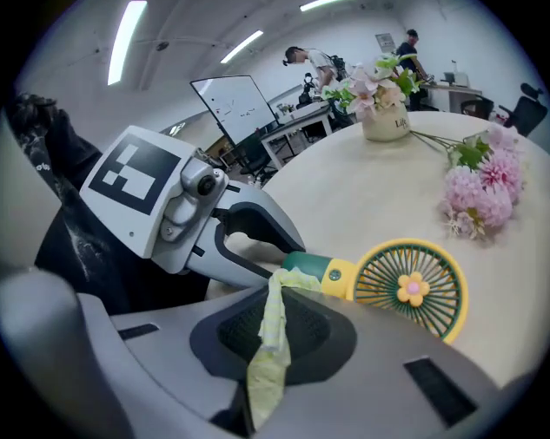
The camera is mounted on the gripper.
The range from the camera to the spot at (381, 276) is 3 inches.
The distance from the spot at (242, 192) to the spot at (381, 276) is 6 inches.
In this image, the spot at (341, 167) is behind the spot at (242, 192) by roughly 5 inches.
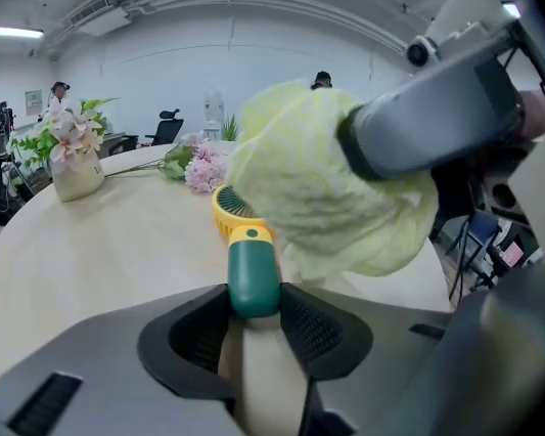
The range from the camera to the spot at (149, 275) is 4 inches.
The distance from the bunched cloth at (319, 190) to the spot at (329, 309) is 2 inches.
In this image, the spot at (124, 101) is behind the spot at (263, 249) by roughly 63 inches.
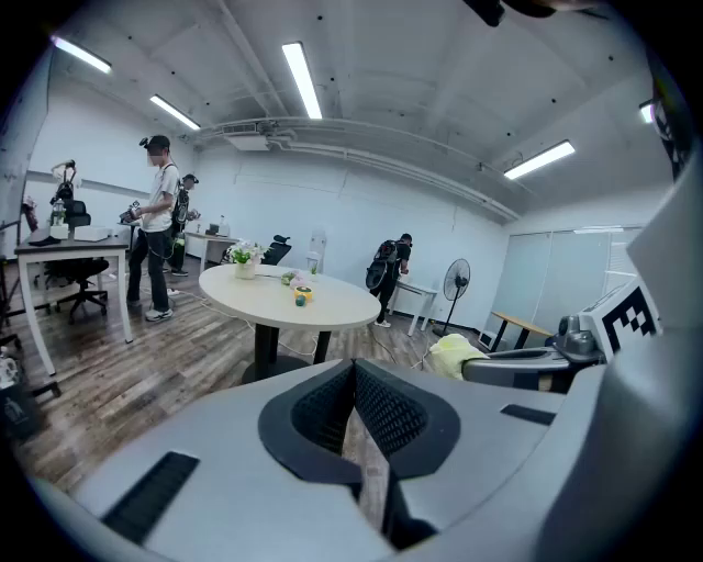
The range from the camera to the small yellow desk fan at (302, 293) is 27 inches.
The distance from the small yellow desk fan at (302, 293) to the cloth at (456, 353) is 25 inches.
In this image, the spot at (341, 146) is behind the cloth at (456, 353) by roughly 101 inches.
